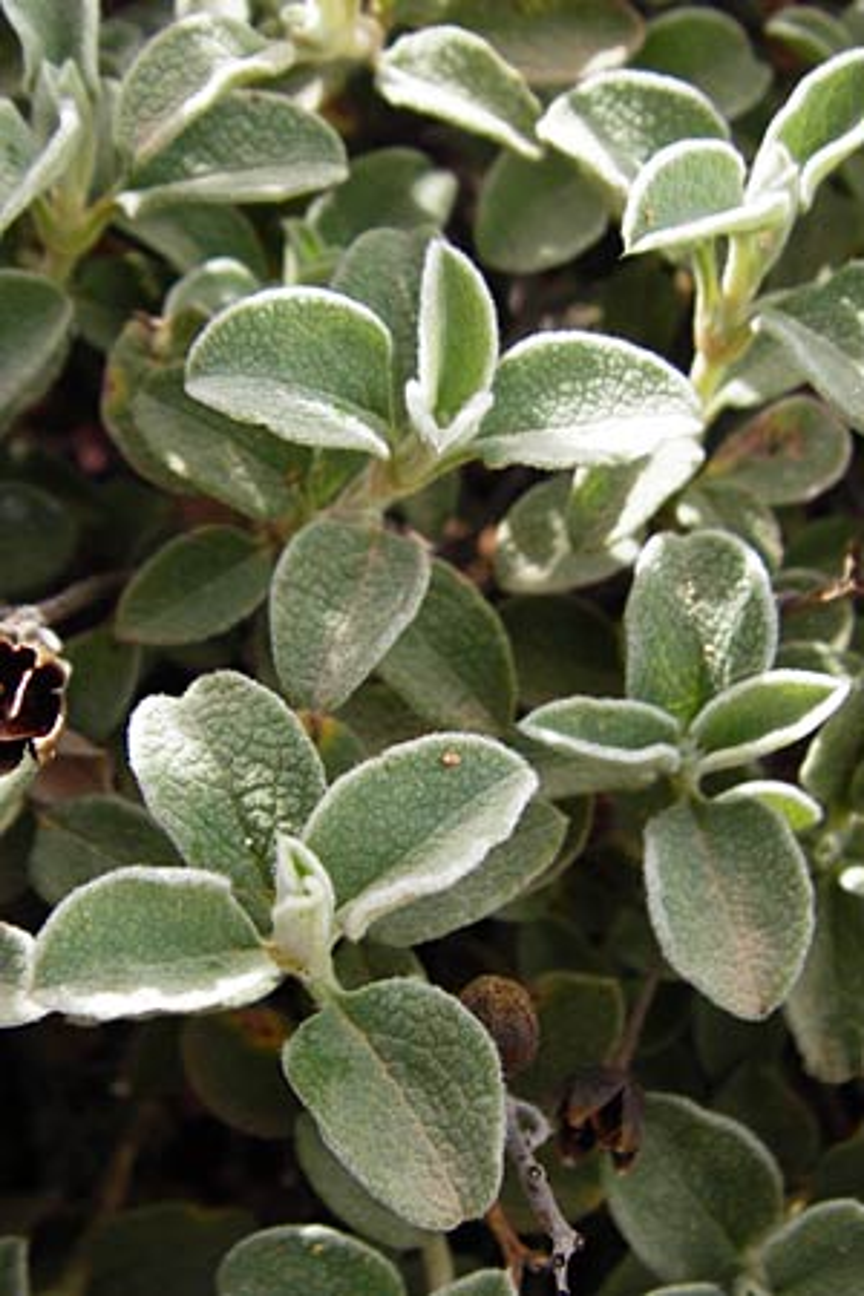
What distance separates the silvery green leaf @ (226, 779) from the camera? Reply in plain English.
30.3 cm or so.
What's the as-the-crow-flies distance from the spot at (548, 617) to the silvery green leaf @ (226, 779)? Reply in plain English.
About 6.4 cm.
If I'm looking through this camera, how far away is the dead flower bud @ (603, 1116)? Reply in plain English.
About 32.4 cm from the camera.
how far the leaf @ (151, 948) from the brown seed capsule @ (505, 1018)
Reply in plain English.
It comes to 4.3 cm.
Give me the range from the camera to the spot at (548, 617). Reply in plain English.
About 35.5 cm.
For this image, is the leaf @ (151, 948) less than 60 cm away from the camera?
Yes
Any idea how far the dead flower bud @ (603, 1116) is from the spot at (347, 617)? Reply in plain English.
They're about 5.8 cm apart.
